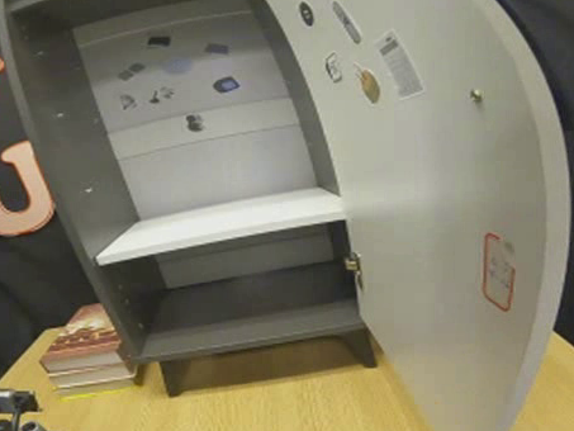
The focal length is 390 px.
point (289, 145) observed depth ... 92 centimeters
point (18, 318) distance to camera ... 99 centimeters
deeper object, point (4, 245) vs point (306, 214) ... point (4, 245)
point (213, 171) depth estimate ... 91 centimeters
